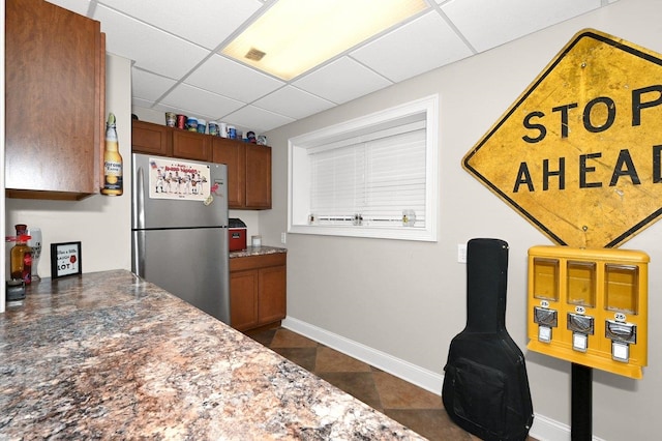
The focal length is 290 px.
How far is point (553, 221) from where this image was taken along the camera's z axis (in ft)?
5.57

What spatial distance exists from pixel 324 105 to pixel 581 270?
241cm

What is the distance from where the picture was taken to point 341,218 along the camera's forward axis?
10.6ft

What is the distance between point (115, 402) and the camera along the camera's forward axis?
0.55m

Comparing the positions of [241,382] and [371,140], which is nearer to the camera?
[241,382]

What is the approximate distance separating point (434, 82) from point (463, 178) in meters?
0.78

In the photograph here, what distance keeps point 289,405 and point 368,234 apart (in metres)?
2.17

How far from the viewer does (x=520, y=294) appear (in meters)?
1.84

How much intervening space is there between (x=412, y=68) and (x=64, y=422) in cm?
250

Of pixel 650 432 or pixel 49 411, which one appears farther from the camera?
pixel 650 432

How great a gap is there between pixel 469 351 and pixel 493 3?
193 centimetres

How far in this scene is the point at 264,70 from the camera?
2248mm

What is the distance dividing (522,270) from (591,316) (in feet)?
1.54

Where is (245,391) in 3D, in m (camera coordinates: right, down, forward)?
(-0.17, 0.35, 0.59)

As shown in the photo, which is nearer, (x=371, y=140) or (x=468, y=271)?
(x=468, y=271)

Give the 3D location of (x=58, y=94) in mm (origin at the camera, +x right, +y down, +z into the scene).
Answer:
(-1170, -540, 1248)

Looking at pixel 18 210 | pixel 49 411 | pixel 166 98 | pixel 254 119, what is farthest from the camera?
pixel 254 119

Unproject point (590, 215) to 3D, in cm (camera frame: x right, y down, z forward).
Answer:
(142, -3, 159)

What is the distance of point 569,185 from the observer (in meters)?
1.66

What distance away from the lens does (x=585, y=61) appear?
1.61m

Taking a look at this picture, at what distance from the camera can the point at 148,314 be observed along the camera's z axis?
1062 millimetres

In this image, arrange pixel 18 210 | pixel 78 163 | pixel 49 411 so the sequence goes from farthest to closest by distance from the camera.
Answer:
1. pixel 18 210
2. pixel 78 163
3. pixel 49 411

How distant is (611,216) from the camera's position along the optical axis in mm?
1532
